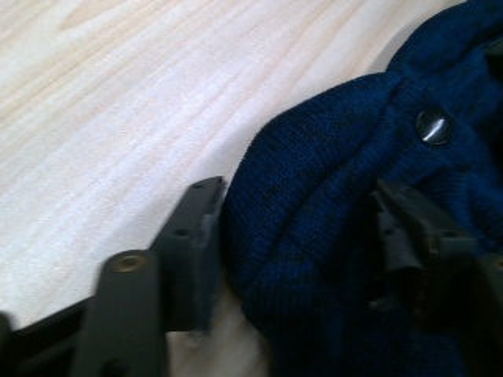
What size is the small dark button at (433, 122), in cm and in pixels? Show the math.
Actual size ~ 1.1 cm
Opposite edges: (433, 109), (433, 145)
Apparent size = 145 - 109 = 36 px
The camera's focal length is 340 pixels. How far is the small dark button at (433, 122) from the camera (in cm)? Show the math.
Depth = focal length * actual size / apparent size = 340 * 1.1 / 36 = 10.4 cm
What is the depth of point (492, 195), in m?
0.090
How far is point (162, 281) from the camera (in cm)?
6.9
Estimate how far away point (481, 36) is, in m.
0.116
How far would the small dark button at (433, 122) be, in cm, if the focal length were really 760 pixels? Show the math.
Depth = focal length * actual size / apparent size = 760 * 1.1 / 36 = 23.2 cm
